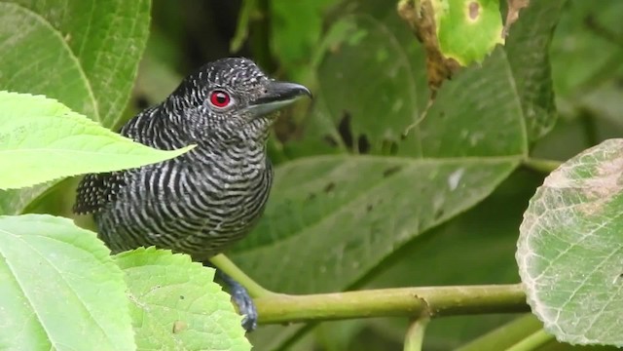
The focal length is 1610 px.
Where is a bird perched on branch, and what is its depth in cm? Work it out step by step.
Position in the image: (197, 175)
Edge pixels: (117, 252), (265, 74)
Apparent size = √((265 - 117)² + (252 - 74)²) = 231 px
Physical size ≈ 7.7 cm
Distance from the camera = focal length × physical size / apparent size = 1610 × 7.7 / 231 = 53.7 cm
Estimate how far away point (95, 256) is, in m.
0.379
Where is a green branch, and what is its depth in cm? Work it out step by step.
Position in the image: (391, 303)
Edge pixels: (257, 309), (524, 297)
Apparent size = √((524 - 257)² + (309 - 297)²) = 267 px
Physical size ≈ 8.2 cm
Distance from the camera = focal length × physical size / apparent size = 1610 × 8.2 / 267 = 49.4 cm
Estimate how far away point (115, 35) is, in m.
0.539
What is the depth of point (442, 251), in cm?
72.0
